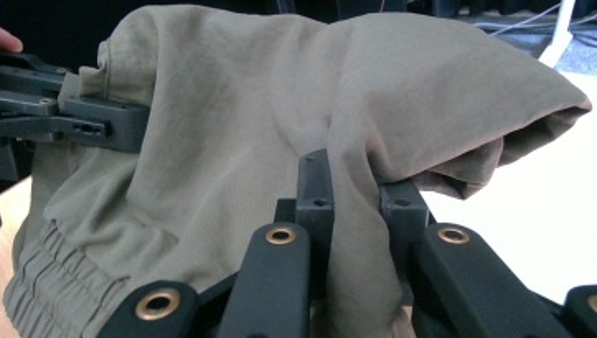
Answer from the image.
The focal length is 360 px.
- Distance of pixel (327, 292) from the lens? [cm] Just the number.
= 8.1
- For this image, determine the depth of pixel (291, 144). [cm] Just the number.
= 12.8
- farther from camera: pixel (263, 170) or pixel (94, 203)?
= pixel (94, 203)
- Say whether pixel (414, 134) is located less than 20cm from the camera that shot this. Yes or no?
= yes
